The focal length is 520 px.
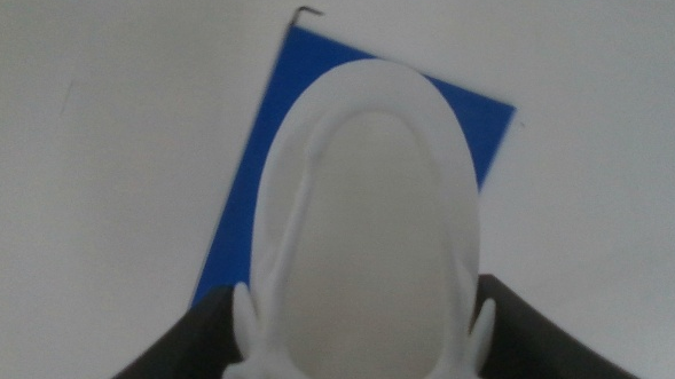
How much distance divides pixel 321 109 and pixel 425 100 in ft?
0.141

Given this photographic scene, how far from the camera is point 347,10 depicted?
0.214m

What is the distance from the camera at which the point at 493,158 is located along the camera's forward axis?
0.209m

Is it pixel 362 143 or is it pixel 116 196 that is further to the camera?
pixel 116 196

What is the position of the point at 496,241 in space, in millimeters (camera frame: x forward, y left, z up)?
(211, -65, -21)

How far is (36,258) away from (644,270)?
0.854 ft

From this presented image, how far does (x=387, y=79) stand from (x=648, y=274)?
5.09 inches

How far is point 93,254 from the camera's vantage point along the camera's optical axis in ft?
0.768

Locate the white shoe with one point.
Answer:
[367, 249]

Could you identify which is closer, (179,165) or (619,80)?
(619,80)

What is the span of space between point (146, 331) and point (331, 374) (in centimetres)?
15.3

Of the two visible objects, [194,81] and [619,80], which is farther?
[194,81]

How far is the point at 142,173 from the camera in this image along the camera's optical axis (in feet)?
0.751

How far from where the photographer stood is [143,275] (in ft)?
0.761

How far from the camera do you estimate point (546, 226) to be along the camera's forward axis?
0.684 feet

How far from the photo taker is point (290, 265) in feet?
0.419

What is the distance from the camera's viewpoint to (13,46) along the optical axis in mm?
233

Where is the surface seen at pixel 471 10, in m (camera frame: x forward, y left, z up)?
(0.207, -0.053, 0.071)
